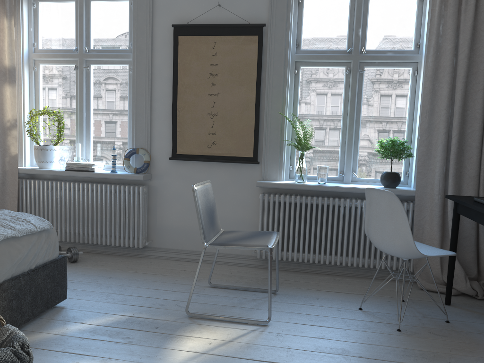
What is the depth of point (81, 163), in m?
3.755
